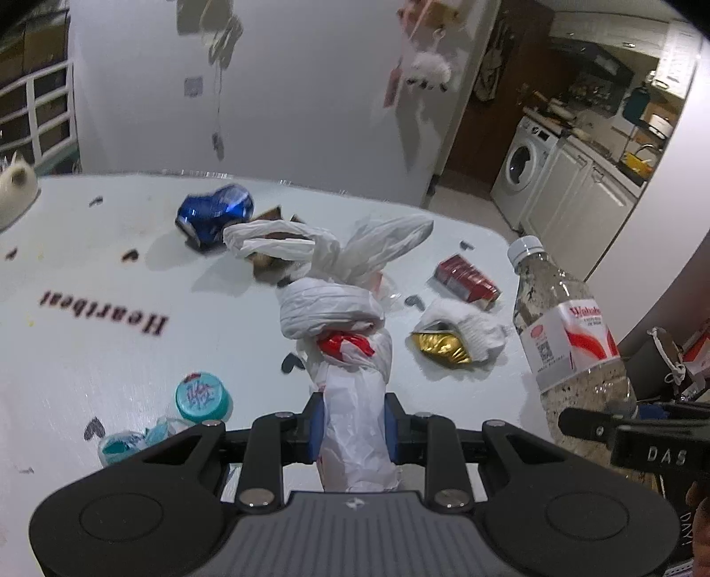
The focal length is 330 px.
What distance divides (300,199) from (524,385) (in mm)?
456

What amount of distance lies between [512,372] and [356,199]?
39.7cm

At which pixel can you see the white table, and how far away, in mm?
[111, 355], 287 mm

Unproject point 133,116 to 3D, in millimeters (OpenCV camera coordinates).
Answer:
(-649, -613, 666)

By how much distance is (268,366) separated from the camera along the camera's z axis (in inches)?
12.78

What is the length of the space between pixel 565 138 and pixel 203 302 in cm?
234.7

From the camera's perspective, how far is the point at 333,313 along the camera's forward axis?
0.484 feet

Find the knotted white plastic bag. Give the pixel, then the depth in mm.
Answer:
(344, 355), 145 mm

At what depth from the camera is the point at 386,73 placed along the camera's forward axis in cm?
61.4

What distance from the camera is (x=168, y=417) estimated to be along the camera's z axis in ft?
0.80

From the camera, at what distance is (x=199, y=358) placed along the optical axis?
313 mm

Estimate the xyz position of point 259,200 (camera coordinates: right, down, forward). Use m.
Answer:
(-0.161, -0.210, 0.519)

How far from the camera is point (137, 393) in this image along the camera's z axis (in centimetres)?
27.0

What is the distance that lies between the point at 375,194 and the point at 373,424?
0.85 meters

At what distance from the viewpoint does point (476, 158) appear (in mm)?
2700

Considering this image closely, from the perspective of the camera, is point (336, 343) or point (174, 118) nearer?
point (336, 343)

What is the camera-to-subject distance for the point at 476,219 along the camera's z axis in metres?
2.29

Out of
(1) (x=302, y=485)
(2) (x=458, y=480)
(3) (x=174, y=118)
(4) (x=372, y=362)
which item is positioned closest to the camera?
(2) (x=458, y=480)

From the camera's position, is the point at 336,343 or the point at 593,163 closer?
the point at 336,343
